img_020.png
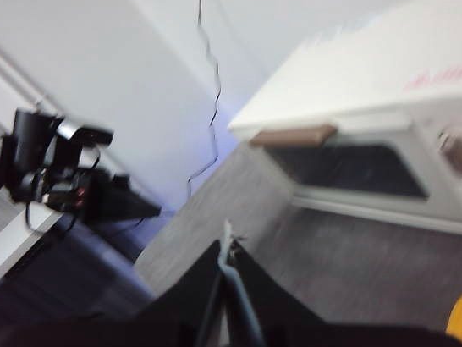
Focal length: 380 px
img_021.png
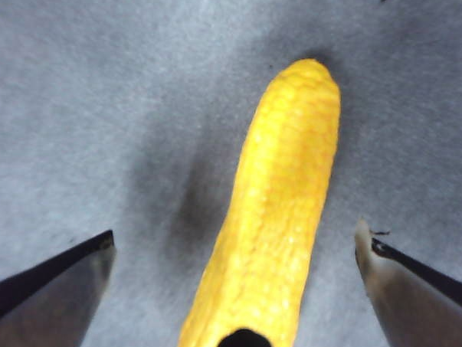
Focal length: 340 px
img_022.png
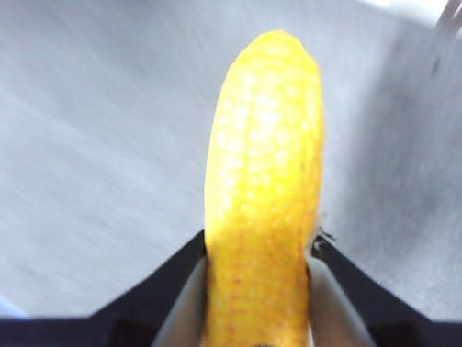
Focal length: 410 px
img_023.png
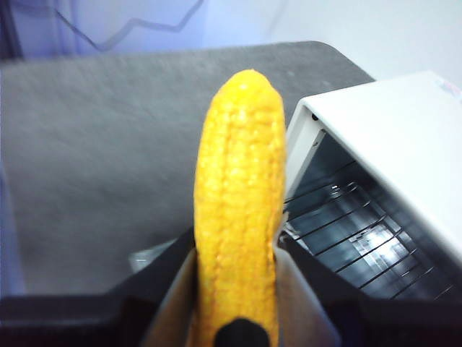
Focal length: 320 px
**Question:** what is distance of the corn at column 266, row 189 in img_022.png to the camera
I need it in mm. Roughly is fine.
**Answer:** 104

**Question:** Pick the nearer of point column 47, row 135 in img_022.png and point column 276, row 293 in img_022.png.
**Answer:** point column 276, row 293 in img_022.png

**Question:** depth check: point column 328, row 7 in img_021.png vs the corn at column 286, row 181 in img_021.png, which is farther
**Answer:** point column 328, row 7 in img_021.png

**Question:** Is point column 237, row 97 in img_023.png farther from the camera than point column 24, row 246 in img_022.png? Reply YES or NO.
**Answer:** NO

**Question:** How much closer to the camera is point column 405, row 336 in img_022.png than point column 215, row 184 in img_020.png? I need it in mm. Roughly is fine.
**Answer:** 912

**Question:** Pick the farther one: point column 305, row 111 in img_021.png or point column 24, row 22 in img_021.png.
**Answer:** point column 24, row 22 in img_021.png

